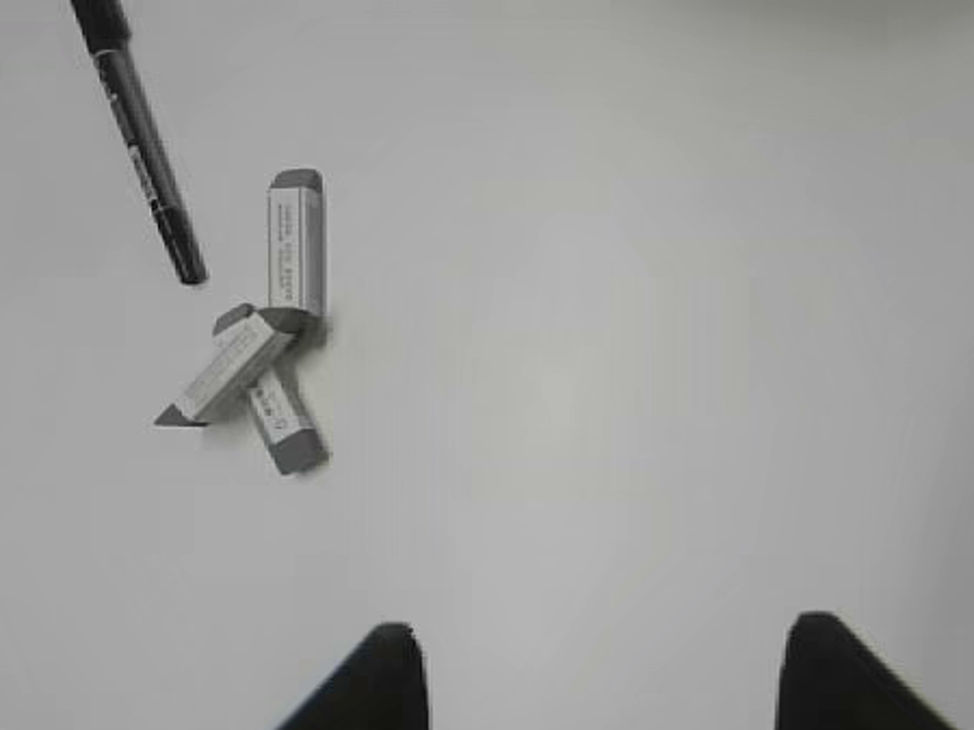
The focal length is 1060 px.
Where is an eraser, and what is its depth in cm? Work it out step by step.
Position in the image: (252, 336)
Opposite edges: (169, 426), (275, 309)
Span in pixels = √((275 − 169)² + (426 − 309)²) = 158 px
Real span ≈ 5.6 cm
Depth = focal length × real span / span in pixels = 1060 × 5.6 / 158 = 37.6 cm
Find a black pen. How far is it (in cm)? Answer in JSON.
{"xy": [169, 217], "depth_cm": 38.3}
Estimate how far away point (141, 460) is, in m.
0.40
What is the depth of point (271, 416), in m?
0.37
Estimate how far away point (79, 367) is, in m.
0.40
